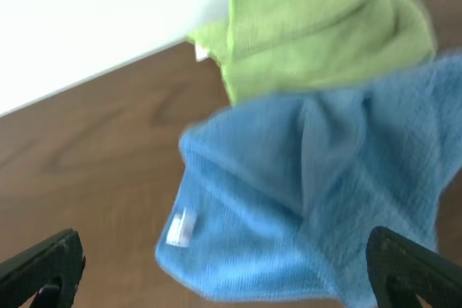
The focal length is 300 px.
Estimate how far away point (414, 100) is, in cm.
15.4
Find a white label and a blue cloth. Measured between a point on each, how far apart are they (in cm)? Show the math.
White label: pixel (179, 234), depth ≈ 21.7 cm
Blue cloth: pixel (318, 166), depth ≈ 15.9 cm
Difference in the image plane ≈ 9.9 cm
Depth difference = 21.7 - 15.9 = 5.8 cm
Total distance = √(difference in the image plane² + depth difference²) = √(9.9² + 5.8²) = 11.5 cm
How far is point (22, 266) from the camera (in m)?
0.069
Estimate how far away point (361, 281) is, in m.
0.142
